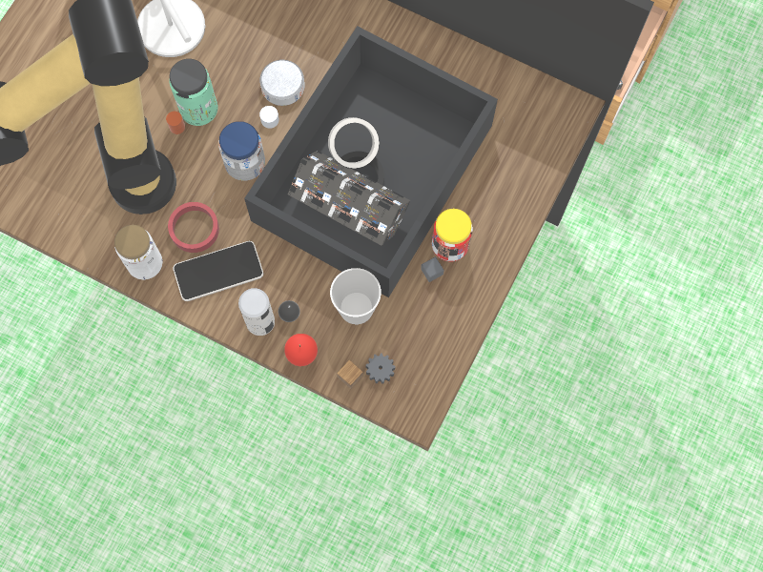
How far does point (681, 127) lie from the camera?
10.285 ft

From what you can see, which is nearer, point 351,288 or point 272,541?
point 351,288

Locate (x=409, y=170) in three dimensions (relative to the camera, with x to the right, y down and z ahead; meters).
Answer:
(0.054, -0.221, 2.320)

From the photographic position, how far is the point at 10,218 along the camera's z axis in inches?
90.23

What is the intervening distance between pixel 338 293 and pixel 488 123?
43.5cm

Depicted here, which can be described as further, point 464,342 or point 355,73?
point 355,73

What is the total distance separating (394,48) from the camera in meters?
2.265

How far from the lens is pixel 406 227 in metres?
2.287

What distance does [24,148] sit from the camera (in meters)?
1.938

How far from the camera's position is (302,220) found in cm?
229.0

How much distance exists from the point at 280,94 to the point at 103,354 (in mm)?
953

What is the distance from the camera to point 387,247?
2.275 metres

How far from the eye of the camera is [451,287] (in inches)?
88.83

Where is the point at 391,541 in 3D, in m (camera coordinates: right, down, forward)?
(0.023, 0.594, 2.829)

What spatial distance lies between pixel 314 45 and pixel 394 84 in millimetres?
180

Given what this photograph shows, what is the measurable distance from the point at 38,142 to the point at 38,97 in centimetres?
51.2
